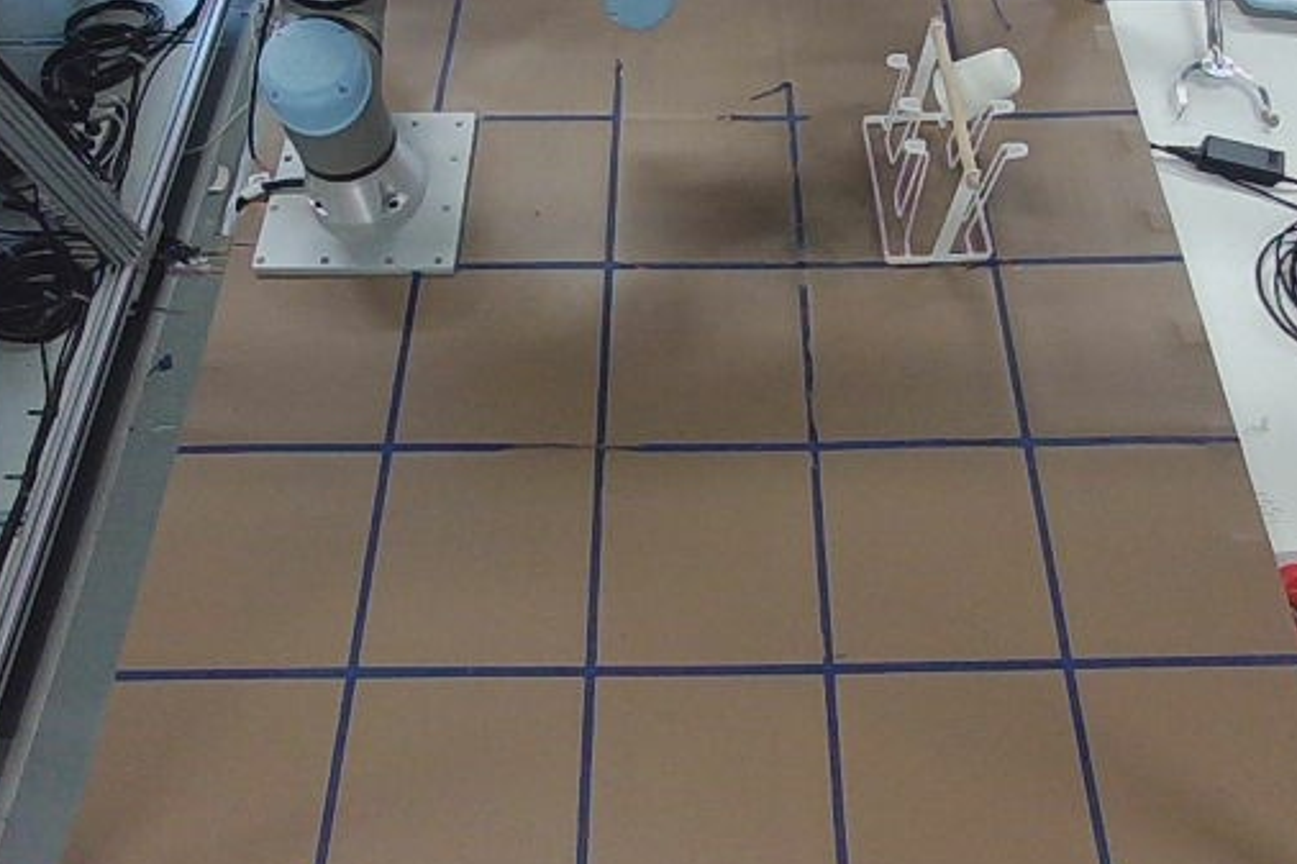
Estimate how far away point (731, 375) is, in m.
1.106
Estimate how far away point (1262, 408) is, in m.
1.158
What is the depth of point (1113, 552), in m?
0.998
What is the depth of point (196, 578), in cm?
99.1
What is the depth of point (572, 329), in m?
1.137
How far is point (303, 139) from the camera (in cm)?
106.7
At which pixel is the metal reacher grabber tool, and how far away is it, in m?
(1216, 62), 1.418 m
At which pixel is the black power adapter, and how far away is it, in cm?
(1262, 165), 132.1 cm
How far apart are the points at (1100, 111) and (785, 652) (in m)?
0.846
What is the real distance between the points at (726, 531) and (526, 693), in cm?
25.7
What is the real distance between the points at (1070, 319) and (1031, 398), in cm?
12.4
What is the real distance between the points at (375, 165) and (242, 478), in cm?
38.6
